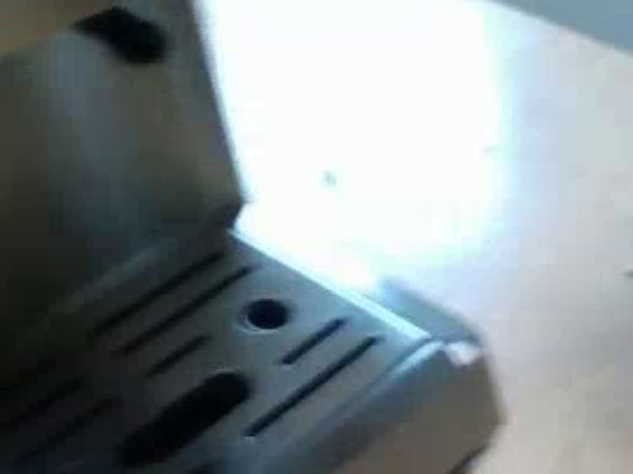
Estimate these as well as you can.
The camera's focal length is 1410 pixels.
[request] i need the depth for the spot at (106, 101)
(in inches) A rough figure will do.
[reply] Looks like 19in.
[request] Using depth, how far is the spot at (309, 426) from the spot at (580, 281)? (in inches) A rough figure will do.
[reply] My estimate is 8in.
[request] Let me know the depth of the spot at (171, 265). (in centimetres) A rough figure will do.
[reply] I'd estimate 53cm.
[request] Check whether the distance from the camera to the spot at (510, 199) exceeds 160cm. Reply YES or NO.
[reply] NO
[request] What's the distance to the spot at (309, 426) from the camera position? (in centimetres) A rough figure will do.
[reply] 46cm or so.
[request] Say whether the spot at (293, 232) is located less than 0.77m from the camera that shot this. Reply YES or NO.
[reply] YES
